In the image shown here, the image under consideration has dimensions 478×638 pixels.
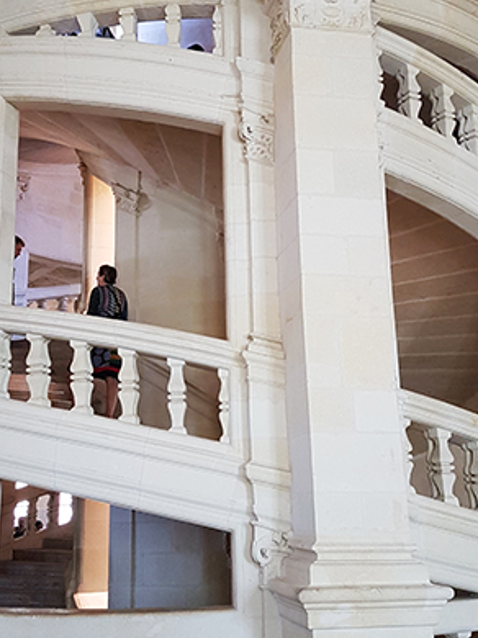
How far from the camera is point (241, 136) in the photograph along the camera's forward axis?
5049mm

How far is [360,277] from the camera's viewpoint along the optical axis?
4.46 meters

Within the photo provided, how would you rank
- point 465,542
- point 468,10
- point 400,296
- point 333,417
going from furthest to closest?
point 400,296 → point 468,10 → point 465,542 → point 333,417

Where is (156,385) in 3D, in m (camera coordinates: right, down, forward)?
(-0.71, 0.57, 7.25)

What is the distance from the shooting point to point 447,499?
4.97m

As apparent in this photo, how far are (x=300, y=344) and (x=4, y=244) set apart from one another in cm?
206

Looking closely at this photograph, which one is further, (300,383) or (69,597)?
(69,597)

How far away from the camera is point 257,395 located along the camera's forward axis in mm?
4672

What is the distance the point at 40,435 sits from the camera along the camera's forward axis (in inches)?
186

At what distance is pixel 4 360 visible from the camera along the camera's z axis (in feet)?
16.3

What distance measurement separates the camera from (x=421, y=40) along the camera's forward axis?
20.8ft

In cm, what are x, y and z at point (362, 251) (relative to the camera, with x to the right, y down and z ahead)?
(66, -36, 449)

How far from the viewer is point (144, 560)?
23.3 feet

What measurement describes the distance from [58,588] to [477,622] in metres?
4.51

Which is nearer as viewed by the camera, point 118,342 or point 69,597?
point 118,342

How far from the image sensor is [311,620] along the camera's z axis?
12.7ft

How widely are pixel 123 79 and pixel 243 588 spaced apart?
122 inches

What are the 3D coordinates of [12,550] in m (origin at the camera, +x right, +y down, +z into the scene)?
(-2.52, 2.56, 9.36)

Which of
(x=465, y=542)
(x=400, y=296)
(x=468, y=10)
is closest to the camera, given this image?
(x=465, y=542)

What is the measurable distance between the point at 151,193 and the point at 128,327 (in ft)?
10.9

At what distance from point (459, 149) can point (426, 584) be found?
9.72 feet

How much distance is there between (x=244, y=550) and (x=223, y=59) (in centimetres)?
293

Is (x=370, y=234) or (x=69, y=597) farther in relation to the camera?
(x=69, y=597)
